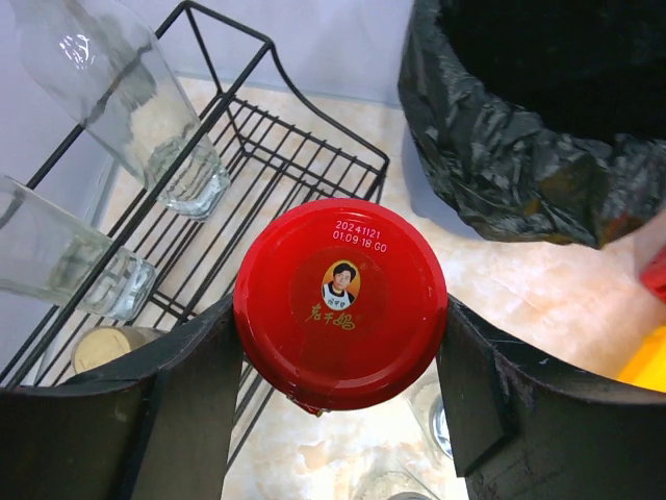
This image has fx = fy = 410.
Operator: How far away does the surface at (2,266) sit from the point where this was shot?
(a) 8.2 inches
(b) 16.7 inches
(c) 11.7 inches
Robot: a
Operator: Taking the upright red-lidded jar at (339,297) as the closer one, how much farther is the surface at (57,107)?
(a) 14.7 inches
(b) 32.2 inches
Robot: a
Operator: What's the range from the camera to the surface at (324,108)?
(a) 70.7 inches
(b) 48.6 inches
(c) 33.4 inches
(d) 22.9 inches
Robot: d
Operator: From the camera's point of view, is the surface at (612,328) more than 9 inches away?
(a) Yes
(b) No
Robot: a
